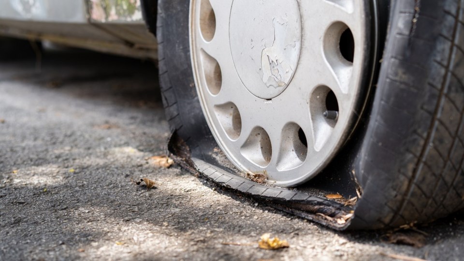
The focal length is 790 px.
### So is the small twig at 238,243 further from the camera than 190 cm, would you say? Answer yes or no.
no

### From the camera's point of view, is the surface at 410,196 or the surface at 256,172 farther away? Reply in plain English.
It would be the surface at 256,172.

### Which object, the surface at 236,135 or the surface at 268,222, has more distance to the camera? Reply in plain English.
It would be the surface at 236,135.

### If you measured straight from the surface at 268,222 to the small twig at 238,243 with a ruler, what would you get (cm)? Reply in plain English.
roughly 8.1 cm

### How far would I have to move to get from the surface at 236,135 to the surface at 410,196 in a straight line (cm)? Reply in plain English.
Somewhere around 38.3 cm.

